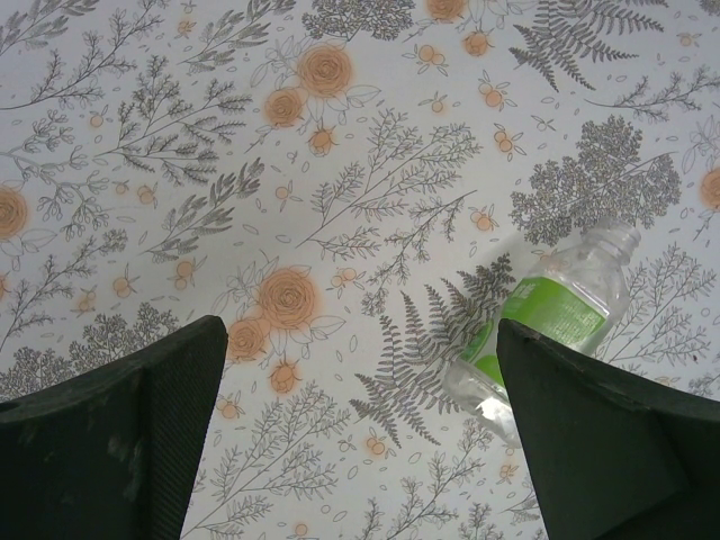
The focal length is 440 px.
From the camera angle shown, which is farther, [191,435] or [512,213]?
[512,213]

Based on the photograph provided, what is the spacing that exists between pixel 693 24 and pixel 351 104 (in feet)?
0.885

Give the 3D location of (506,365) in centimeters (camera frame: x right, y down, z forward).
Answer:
(4.8, 3.0, 13.8)

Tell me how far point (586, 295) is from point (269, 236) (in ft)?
0.703

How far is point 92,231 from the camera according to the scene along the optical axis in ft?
1.053

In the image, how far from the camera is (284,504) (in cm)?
31.1

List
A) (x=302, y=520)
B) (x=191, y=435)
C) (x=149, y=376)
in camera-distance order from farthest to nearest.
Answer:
(x=302, y=520), (x=191, y=435), (x=149, y=376)

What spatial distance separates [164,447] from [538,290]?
0.233m

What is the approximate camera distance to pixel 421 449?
0.314 meters

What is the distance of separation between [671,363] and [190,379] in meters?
0.343

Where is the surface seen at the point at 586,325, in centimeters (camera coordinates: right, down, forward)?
(13.9, 3.3, 26.4)

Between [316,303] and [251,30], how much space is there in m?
0.211

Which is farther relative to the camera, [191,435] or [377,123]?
[377,123]

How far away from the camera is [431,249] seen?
32.3 cm

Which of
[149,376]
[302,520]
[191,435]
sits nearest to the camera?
[149,376]

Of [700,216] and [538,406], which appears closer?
[538,406]

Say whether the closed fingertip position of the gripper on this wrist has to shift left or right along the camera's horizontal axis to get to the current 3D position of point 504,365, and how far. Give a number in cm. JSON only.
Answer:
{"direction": "right", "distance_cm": 4.6}

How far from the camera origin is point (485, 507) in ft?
1.025

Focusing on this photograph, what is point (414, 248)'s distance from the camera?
1.059 feet

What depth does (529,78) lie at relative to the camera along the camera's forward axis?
1.086 ft

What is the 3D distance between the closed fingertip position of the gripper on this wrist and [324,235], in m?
0.180

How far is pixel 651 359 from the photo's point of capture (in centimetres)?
32.0

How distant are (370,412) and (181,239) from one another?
186 mm

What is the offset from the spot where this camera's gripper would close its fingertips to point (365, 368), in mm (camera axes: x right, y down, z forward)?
(5, 51, 168)

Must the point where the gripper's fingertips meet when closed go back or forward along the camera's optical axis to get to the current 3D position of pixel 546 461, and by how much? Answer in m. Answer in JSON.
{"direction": "back", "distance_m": 0.041}

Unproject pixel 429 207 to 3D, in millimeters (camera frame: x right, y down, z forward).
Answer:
(54, -47, 325)

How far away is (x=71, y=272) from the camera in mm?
319
